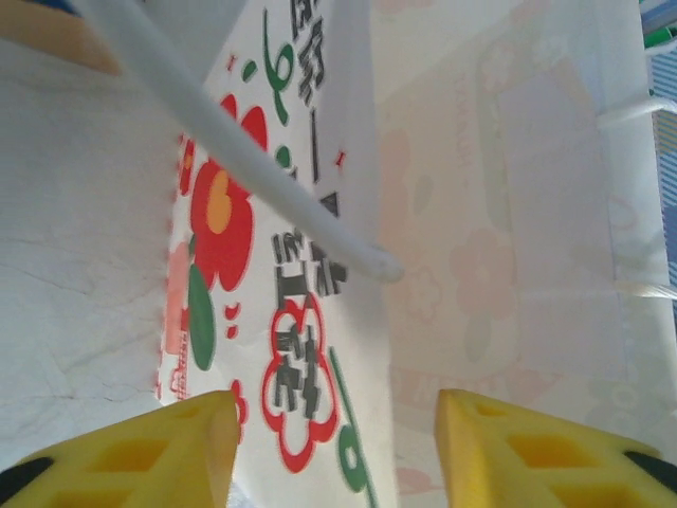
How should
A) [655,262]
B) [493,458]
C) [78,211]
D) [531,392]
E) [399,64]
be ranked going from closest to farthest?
[493,458], [655,262], [531,392], [399,64], [78,211]

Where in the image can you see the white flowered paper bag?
(477, 212)

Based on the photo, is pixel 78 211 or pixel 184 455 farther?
pixel 78 211

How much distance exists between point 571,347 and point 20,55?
0.366 m

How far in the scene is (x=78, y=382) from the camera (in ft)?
0.888

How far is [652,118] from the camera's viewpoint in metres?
0.150

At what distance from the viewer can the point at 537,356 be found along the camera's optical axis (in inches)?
6.98

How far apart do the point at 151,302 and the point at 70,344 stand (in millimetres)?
57

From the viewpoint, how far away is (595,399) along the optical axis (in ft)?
0.518

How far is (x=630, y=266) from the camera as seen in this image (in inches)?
5.95

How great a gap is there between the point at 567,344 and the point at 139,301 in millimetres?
268

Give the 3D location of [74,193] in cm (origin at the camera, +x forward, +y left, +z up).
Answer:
(28.3, 17.7, 4.3)

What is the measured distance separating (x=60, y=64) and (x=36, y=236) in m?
0.123

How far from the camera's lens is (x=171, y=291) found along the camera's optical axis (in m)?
0.279

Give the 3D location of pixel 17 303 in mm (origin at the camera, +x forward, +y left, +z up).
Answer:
(259, 198, -30)

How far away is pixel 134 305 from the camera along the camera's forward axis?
0.968ft

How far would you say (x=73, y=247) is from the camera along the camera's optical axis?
279 millimetres

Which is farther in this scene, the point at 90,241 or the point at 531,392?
the point at 90,241
